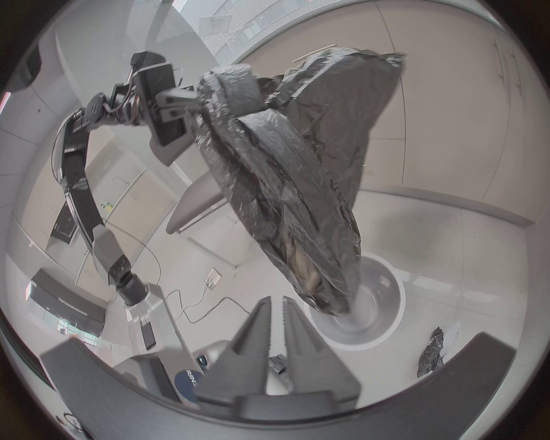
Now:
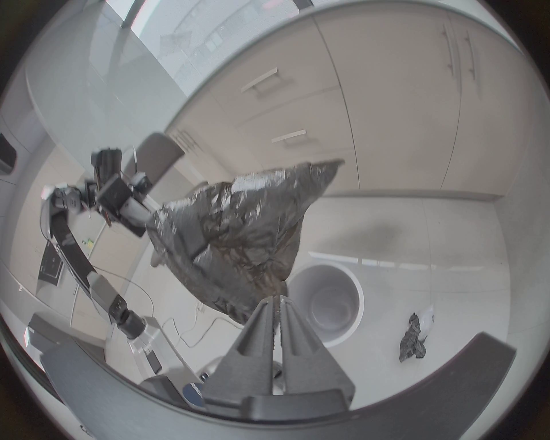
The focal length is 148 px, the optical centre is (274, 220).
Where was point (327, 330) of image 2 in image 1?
[346, 331]
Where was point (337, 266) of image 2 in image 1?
[379, 259]
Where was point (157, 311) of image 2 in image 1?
[163, 280]
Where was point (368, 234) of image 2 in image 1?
[404, 235]
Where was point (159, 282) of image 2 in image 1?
[172, 253]
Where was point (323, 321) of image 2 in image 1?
[343, 321]
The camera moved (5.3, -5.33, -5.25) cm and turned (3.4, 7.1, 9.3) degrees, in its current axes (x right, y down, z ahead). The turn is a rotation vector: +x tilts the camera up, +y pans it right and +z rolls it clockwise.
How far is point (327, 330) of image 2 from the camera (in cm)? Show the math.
In image 1: (346, 331)
Lens distortion: too large to triangulate
Estimated depth ≈ 45.5 cm
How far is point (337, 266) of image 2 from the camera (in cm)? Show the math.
In image 1: (379, 259)
Lens distortion: too large to triangulate
Estimated depth ≈ 37.8 cm
